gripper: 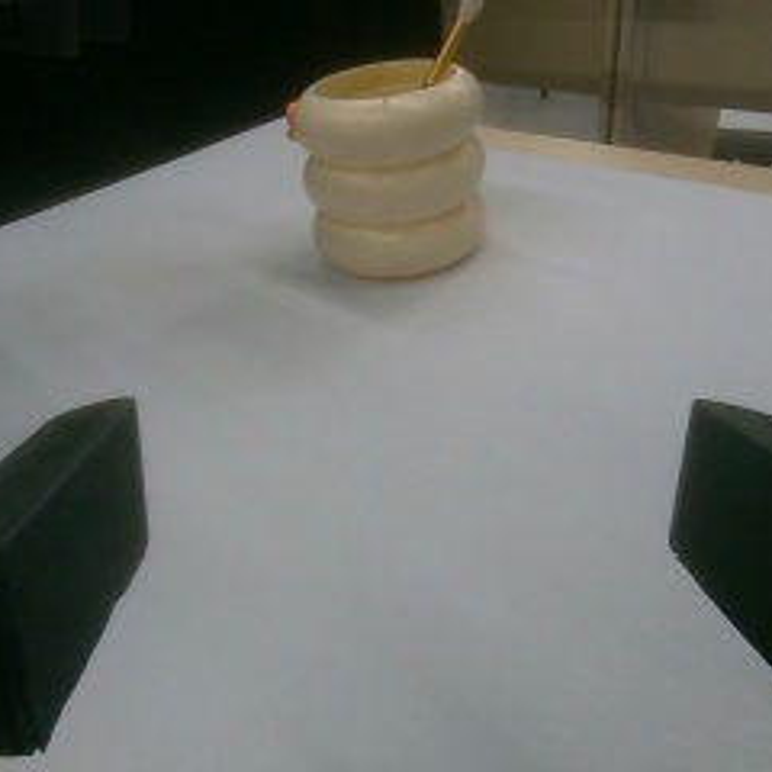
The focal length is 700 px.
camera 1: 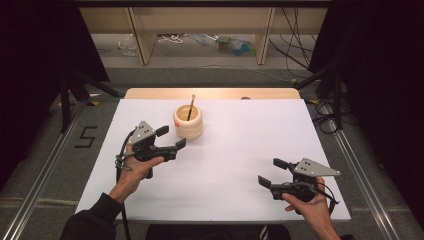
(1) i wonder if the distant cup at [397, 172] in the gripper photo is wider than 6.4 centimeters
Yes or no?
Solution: yes
